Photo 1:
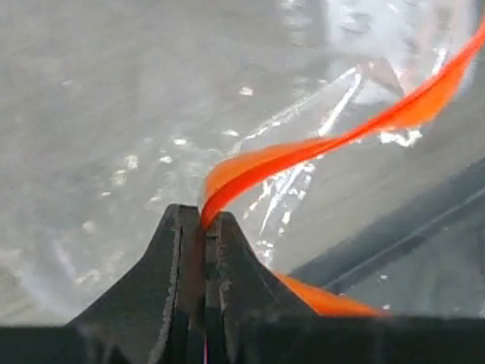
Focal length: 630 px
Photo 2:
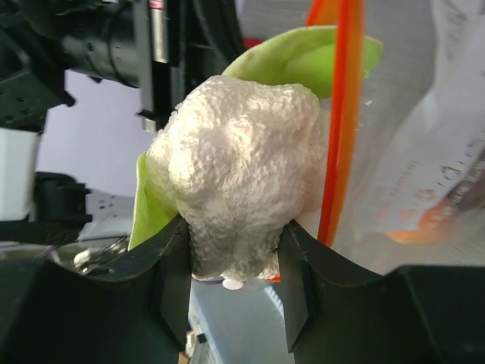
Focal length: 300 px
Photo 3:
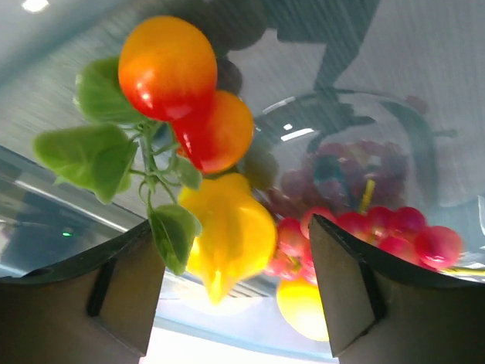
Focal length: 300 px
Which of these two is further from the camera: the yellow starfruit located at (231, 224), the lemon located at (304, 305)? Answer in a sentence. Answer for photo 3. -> Of the yellow starfruit located at (231, 224) and the lemon located at (304, 305), the one sitting further away is the lemon.
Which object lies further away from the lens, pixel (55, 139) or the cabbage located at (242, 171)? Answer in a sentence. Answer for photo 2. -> In terms of distance to the camera, between pixel (55, 139) and the cabbage located at (242, 171) the larger belongs to pixel (55, 139).
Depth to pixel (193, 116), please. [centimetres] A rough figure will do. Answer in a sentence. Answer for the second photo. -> From where the picture was taken, pixel (193, 116) is about 12 centimetres away.
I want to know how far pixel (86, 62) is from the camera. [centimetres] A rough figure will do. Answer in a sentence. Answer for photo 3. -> Pixel (86, 62) sits 12 centimetres from the camera.
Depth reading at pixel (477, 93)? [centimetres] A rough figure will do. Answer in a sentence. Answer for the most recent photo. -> In camera coordinates, pixel (477, 93) has a depth of 11 centimetres.
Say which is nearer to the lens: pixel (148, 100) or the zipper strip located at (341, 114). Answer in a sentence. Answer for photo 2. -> Comparing how far pixel (148, 100) and the zipper strip located at (341, 114) are from the camera, the nearer is the zipper strip located at (341, 114).
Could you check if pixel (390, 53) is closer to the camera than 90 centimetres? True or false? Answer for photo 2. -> True
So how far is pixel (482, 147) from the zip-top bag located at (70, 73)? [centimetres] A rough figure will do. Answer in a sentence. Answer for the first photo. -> The Euclidean distance from pixel (482, 147) to the zip-top bag located at (70, 73) measures 31 centimetres.
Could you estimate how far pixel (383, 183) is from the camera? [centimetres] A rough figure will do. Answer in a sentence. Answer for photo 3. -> The z-distance from the camera to pixel (383, 183) is 17 centimetres.
